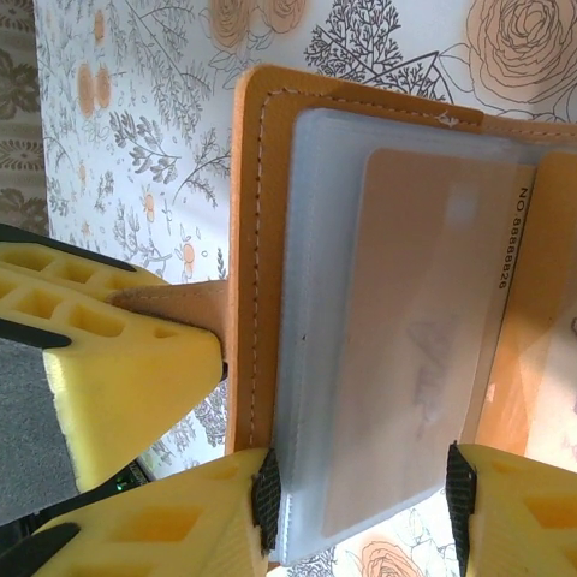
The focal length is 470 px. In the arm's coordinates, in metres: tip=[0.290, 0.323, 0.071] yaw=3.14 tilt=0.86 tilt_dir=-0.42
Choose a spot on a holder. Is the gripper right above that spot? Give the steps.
Holder: at (253, 241)
Going straight down, the gripper lands at: (482, 407)
Error right in the image ~ -0.004 m
Error up in the image ~ 0.045 m
Image right, in the arm's axes = (cos(yaw), sin(yaw)) = (cos(3.14), sin(3.14)) = (-1.000, 0.002)
Image up, in the arm's axes = (-sin(yaw), cos(yaw)) = (-0.002, -1.000)
Move = error right * image right + error up * image up = -0.004 * (-1.000, 0.002) + 0.045 * (-0.002, -1.000) = (0.004, -0.045) m
New position = tip + move = (0.290, 0.323) + (0.004, -0.045) = (0.294, 0.278) m
Length of the move = sqrt(0.004**2 + (-0.045)**2) = 0.045 m
Lined up (within 0.02 m)? 0.045 >= 0.02, so no
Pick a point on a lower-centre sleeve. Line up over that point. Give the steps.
Lower-centre sleeve: at (325, 360)
Going straight down, the gripper lands at: (482, 407)
Error right in the image ~ -0.004 m
Error up in the image ~ 0.023 m
Image right, in the arm's axes = (cos(yaw), sin(yaw)) = (cos(3.14), sin(3.14)) = (-1.000, 0.002)
Image up, in the arm's axes = (-sin(yaw), cos(yaw)) = (-0.002, -1.000)
Move = error right * image right + error up * image up = -0.004 * (-1.000, 0.002) + 0.023 * (-0.002, -1.000) = (0.004, -0.023) m
New position = tip + move = (0.290, 0.323) + (0.004, -0.023) = (0.294, 0.300) m
Length of the move = sqrt(0.004**2 + (-0.023)**2) = 0.023 m
Lined up already (within 0.02 m)? 0.023 >= 0.02, so no
